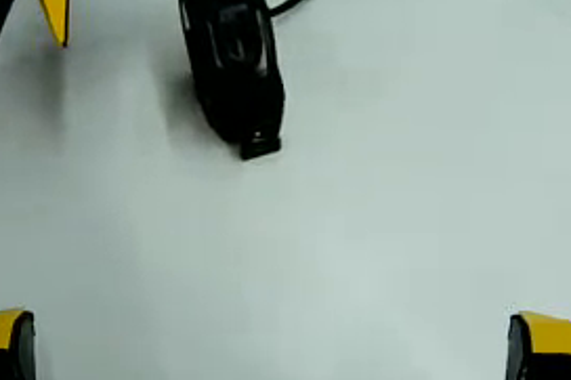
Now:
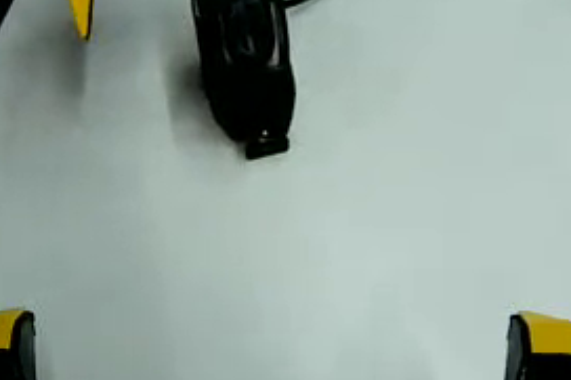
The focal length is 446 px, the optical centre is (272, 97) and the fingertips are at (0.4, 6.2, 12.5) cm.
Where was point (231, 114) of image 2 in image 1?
[224, 117]
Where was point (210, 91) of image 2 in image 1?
[203, 96]
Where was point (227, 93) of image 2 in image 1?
[219, 97]
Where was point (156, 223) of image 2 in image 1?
[156, 224]
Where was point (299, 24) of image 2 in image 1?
[283, 31]
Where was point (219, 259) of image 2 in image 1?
[219, 254]
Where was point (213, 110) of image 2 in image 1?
[205, 114]
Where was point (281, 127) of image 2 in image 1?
[273, 128]
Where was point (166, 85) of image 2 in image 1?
[159, 94]
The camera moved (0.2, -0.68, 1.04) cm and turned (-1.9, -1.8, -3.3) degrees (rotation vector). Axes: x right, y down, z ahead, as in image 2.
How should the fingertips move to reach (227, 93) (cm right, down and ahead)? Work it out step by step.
Same point in image 1: (219, 97)
Lens distortion: small
With the camera's turn undone = (219, 97) rotated by (1.9, 1.8, 3.3) degrees = (234, 80)
Parallax in y = 80 - 93 = -13 px
Pixels from centre = 80 - 97 = -17 px
Depth = (focal length * move down - pixels from centre * move ahead) / parallax = (446 * (-0.68) - (-17) * 1.04) / (-13) = (-303.28 - (-17.68)) / (-13) = -285.6 / (-13) = 22.0 cm
Right of the camera = (x - centre x) * depth / focal length = (227 - 272) * 22.0 / 446 = -2.2 cm
Down from the camera = (y - centre y) * depth / focal length = (93 - 97) * 22.0 / 446 = -0.2 cm
From the fingertips = (right, down, depth) - fingertips = (-2.2, -0.2, 22.0) - (0.4, 6.2, 12.5) = (-2.6, -6.4, 9.5) cm
Between the fingers? no
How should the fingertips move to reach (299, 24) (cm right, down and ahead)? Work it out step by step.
Same point in image 1: (283, 31)
Lens distortion: small
With the camera's turn undone = (283, 31) rotated by (1.9, 1.8, 3.3) degrees = (301, 17)
Parallax in y = 17 - 24 = -7 px, too small to triangulate
Depth ≈ 32.9 cm
Right of the camera = (x - centre x) * depth / focal length = (299 - 272) * 32.9 / 446 = 2.0 cm
Down from the camera = (y - centre y) * depth / focal length = (24 - 97) * 32.9 / 446 = -5.4 cm
From the fingertips = (right, down, depth) - fingertips = (2.0, -5.4, 32.9) - (0.4, 6.2, 12.5) = (1.6, -11.6, 20.4) cm
Between the fingers? no
